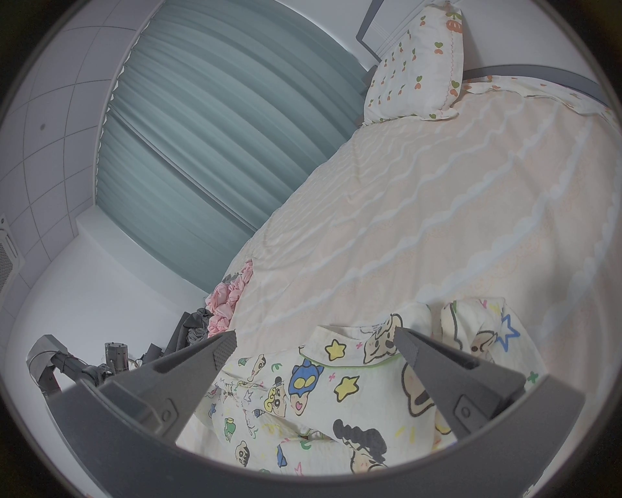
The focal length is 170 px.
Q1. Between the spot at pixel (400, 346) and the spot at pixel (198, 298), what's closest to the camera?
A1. It looks like the spot at pixel (400, 346) is nearer.

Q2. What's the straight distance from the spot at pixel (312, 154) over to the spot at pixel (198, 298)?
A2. Approximately 2.55 metres.

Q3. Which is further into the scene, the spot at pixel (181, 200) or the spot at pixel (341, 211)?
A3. The spot at pixel (181, 200) is the more distant one.

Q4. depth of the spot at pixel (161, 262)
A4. It's about 2.04 metres away.

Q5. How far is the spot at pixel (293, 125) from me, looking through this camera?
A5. Around 1.10 metres.

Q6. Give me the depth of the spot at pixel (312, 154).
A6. I'd say 1.23 metres.

